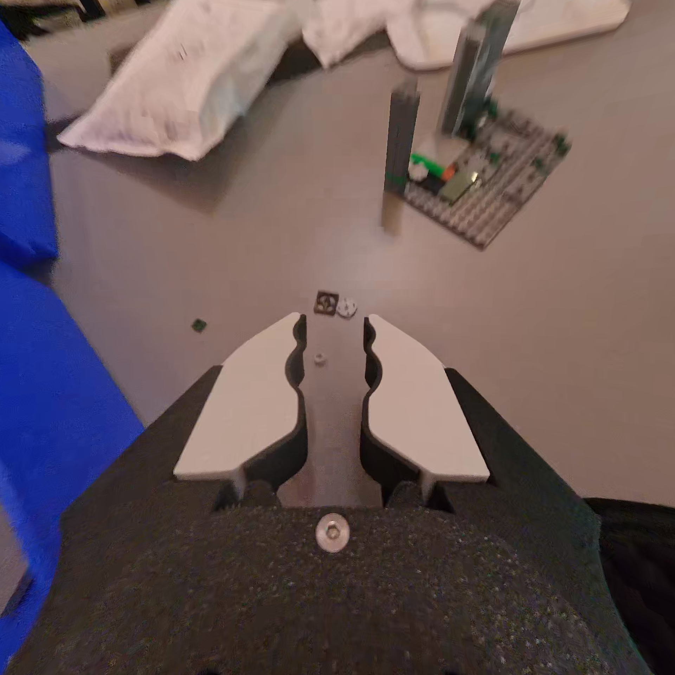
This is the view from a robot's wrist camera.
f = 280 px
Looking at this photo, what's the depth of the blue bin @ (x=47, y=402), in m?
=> About 0.132m
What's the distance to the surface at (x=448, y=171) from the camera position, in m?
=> About 0.231m
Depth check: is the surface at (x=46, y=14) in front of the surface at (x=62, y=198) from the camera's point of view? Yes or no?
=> No
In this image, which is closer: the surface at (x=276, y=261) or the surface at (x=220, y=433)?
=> The surface at (x=220, y=433)
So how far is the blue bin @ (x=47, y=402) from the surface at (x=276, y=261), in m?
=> About 0.157m
